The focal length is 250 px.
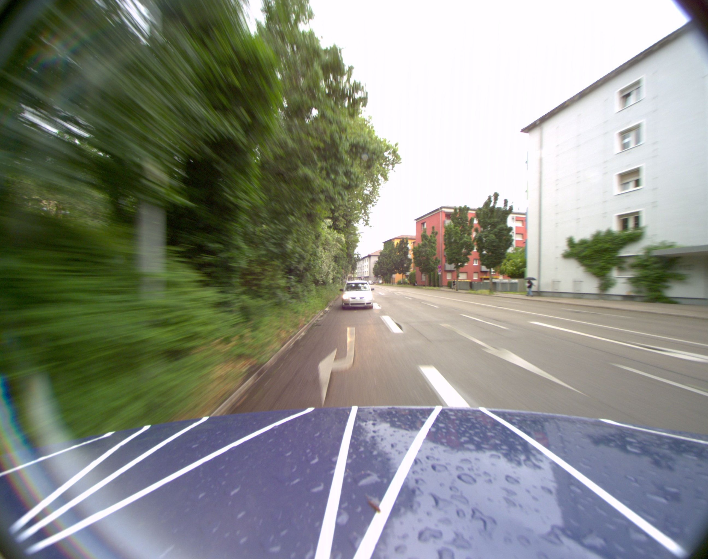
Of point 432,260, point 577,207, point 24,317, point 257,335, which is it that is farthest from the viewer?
point 432,260

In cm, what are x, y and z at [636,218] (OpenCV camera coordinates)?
(2034, -458, 1797)

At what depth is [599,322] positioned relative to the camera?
9060 millimetres

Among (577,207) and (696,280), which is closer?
(696,280)

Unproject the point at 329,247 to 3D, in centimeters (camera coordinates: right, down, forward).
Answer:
(-158, -208, 1484)

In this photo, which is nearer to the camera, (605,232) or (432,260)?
(605,232)

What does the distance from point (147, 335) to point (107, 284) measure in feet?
1.99

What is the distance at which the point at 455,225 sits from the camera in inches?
1276

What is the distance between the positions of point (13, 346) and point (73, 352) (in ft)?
0.91

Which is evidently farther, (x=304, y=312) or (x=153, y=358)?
(x=304, y=312)

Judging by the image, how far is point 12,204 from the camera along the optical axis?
118 cm

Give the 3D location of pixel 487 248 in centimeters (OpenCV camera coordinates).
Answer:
(1328, -341, 2491)

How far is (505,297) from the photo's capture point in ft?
71.8

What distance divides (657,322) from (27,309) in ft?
50.9

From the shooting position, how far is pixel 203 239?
456 cm

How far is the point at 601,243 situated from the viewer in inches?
682

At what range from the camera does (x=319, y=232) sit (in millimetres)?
12037

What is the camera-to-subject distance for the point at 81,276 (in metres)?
2.29

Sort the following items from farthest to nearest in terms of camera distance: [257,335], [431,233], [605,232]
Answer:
[431,233], [605,232], [257,335]

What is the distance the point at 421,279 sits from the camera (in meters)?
55.1

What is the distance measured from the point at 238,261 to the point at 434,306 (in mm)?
12159

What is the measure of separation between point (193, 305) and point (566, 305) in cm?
1986

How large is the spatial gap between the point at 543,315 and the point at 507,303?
546cm
